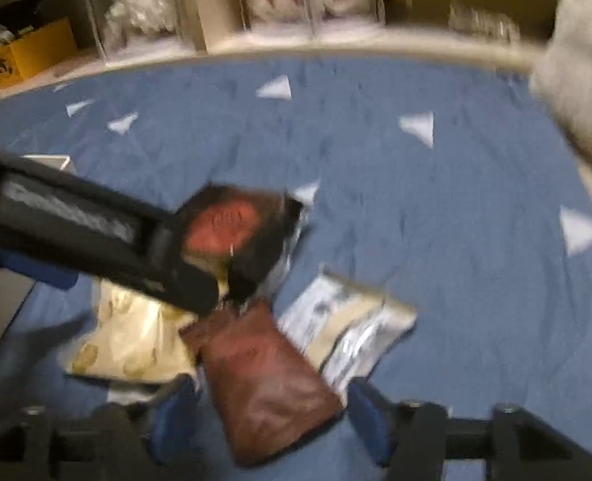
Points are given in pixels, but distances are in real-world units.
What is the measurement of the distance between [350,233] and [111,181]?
20.6 cm

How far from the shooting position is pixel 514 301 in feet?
0.702

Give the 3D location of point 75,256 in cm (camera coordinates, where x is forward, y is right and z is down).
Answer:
(10.4, -6.0, 0.3)

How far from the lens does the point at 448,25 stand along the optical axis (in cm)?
52.8

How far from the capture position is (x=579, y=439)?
154 millimetres

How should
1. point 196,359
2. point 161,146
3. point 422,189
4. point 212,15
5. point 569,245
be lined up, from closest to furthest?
point 196,359, point 569,245, point 422,189, point 161,146, point 212,15

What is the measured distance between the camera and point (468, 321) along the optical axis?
211 millimetres

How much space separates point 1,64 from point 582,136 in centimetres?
90.6

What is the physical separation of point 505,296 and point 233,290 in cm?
15.2

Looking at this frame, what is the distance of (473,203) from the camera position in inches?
10.57

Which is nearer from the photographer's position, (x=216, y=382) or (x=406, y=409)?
(x=406, y=409)

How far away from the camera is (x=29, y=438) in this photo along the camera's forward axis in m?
0.067

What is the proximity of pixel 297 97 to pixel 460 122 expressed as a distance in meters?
0.153

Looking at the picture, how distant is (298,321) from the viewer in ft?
0.711

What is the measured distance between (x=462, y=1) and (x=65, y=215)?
70.2cm

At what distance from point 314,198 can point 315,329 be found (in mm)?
109

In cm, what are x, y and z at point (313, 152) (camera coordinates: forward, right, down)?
(32.6, 1.4, -6.9)

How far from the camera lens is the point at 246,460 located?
163 millimetres

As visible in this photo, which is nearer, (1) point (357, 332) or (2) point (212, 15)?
(1) point (357, 332)

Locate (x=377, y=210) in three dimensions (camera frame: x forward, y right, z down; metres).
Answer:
(0.275, 0.054, -0.020)

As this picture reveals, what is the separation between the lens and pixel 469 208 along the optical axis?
10.48 inches

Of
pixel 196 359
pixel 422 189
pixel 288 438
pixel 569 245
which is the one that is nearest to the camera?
pixel 288 438
